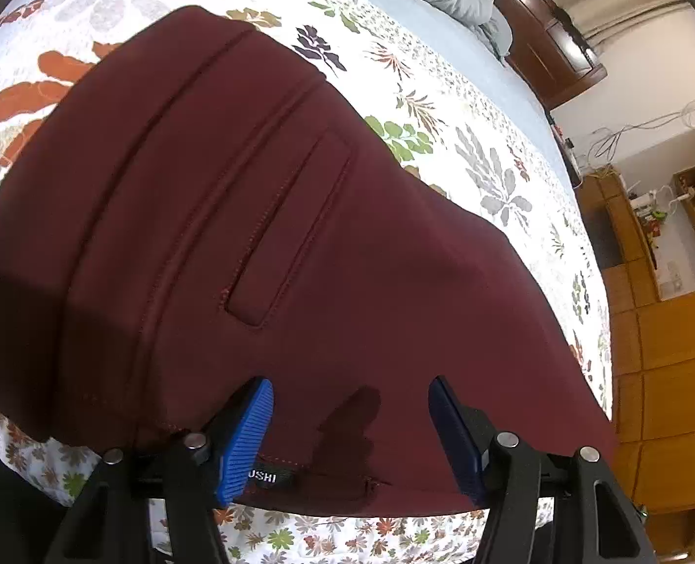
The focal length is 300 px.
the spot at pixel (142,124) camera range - 0.08 meters
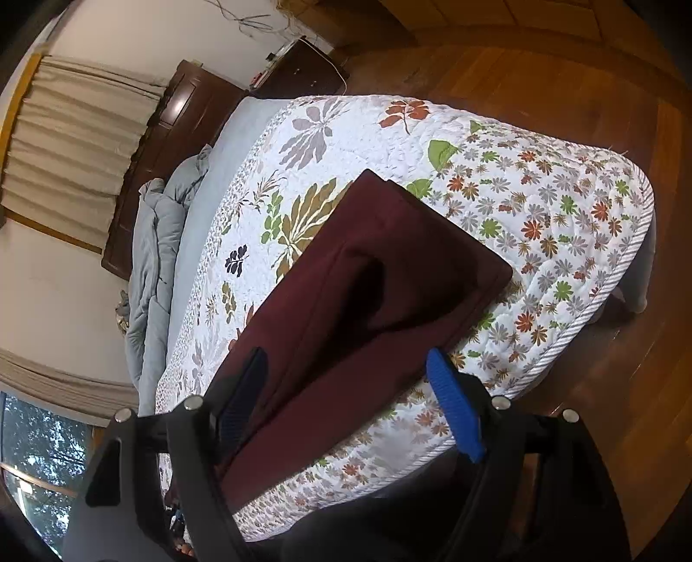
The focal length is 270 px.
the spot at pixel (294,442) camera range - 0.25 meters
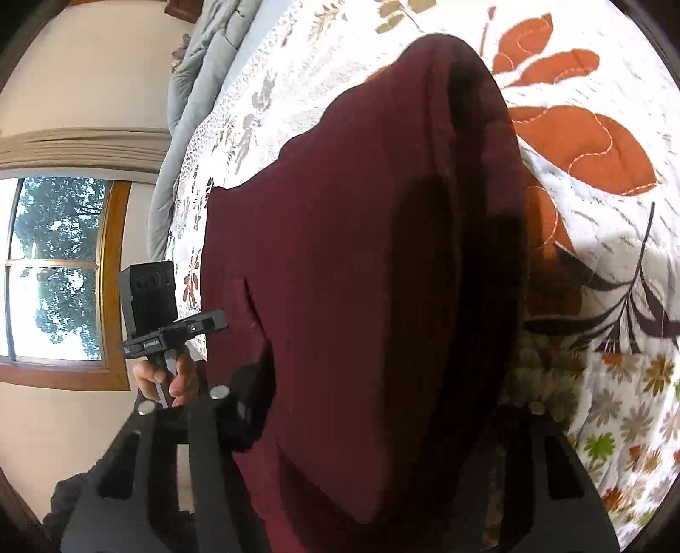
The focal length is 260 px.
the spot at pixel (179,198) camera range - 0.87 meters
